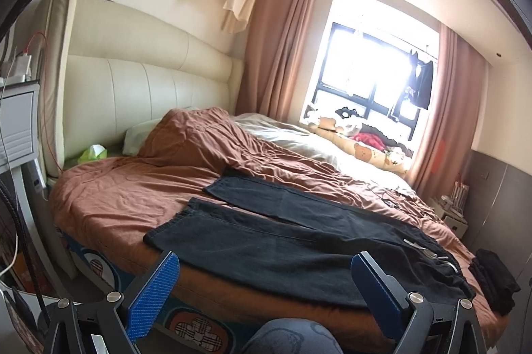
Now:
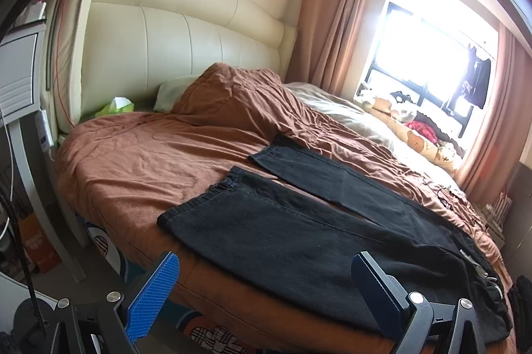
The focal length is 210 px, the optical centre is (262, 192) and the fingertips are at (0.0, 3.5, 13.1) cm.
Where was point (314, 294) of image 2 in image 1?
[254, 277]
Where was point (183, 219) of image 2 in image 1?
[160, 236]
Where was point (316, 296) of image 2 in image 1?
[256, 278]
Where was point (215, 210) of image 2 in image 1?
[181, 229]
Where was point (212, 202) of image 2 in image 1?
[178, 224]
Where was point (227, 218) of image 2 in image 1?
[190, 233]
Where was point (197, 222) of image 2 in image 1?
[170, 238]
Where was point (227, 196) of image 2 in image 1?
[188, 219]
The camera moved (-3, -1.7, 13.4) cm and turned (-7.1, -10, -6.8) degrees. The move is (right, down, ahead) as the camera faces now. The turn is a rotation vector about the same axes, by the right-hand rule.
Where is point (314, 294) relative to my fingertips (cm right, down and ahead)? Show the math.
Same point in image 1: (254, 277)
Lens distortion: too large to triangulate
Estimated depth ≈ 22.9 cm
Right of the camera ≈ 6.3 cm
Down from the camera ≈ 12.5 cm
From the fingertips = (right, down, depth) - fingertips = (6.3, 12.5, 22.9) - (0.0, 3.5, 13.1) = (6.3, 9.0, 9.8) cm
If I closed now, would that point be between the fingertips? no
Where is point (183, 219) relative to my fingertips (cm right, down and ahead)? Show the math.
Same point in image 1: (160, 236)
Lens distortion: too large to triangulate
Estimated depth ≈ 26.5 cm
Right of the camera ≈ -10.6 cm
Down from the camera ≈ 3.6 cm
From the fingertips = (right, down, depth) - fingertips = (-10.6, 3.6, 26.5) - (0.0, 3.5, 13.1) = (-10.6, 0.1, 13.4) cm
If I closed now, would that point be between the fingertips? no
